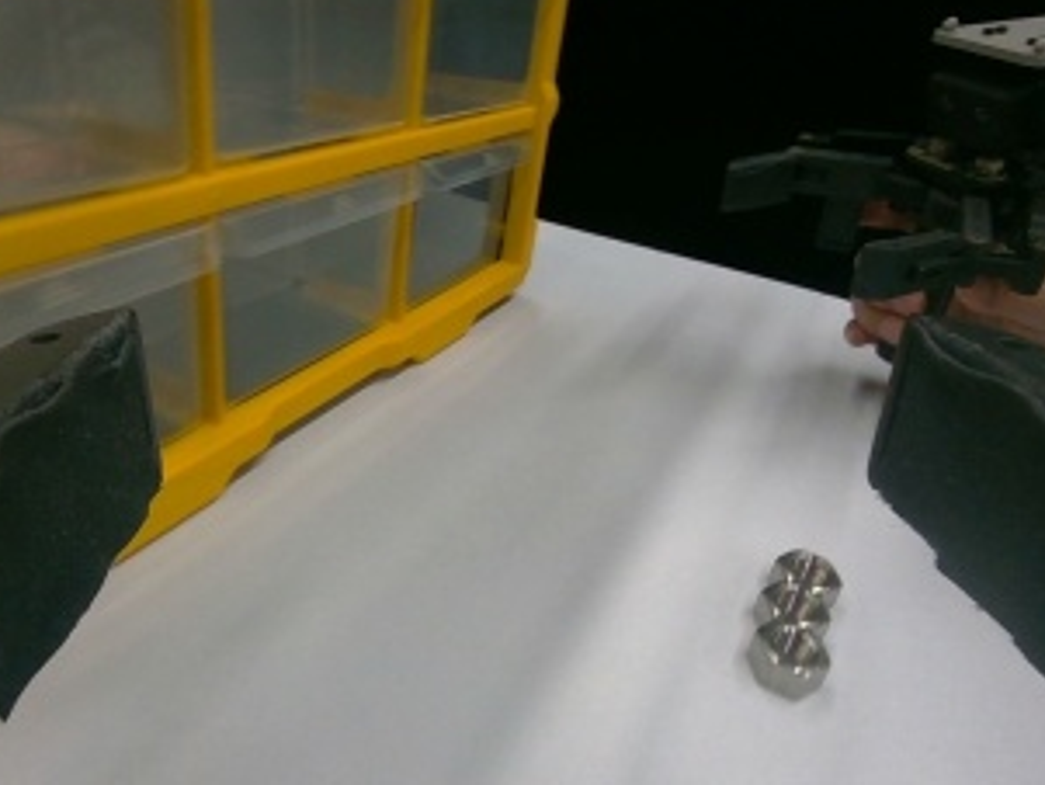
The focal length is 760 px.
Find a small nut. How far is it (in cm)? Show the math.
Location: (786, 651)
Endpoints: (778, 691), (799, 628)
Span in the image = √((799 - 778)² + (691 - 628)²) = 66 px
Actual span ≈ 2.1 cm
Depth = focal length · actual span / span in the image = 760 · 2.1 / 66 = 24.2 cm
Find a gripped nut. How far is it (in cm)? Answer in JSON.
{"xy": [789, 602], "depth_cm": 26.5}
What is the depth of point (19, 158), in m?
0.193
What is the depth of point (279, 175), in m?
0.269
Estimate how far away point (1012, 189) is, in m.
0.326
